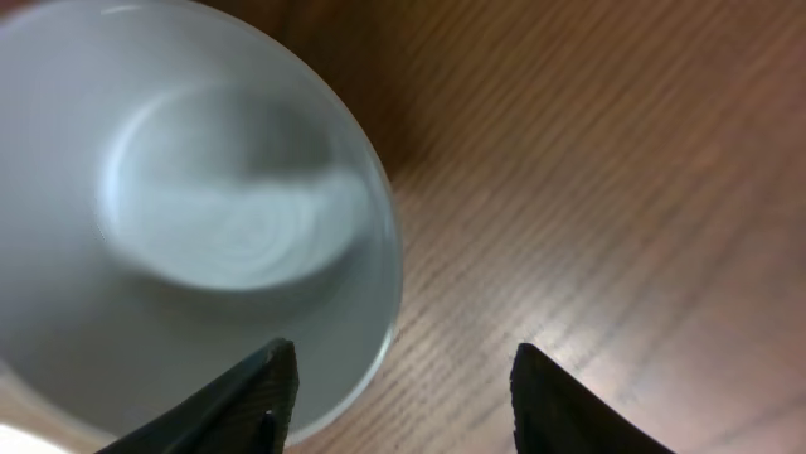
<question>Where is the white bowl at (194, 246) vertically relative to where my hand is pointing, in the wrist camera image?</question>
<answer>5 mm up</answer>
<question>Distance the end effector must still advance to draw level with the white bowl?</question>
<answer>About 54 mm</answer>
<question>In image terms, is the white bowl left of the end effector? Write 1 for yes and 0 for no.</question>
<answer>1</answer>
